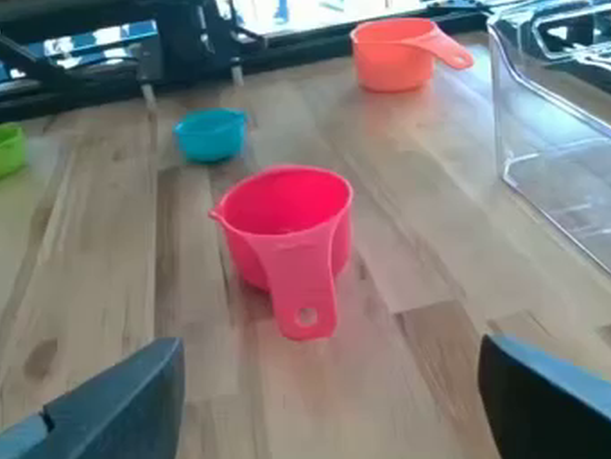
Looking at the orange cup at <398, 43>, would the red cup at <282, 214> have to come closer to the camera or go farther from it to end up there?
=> farther
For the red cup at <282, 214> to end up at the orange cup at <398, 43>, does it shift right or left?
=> right
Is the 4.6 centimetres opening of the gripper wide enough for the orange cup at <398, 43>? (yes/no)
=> no
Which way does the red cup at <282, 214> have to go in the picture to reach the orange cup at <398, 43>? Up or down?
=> up
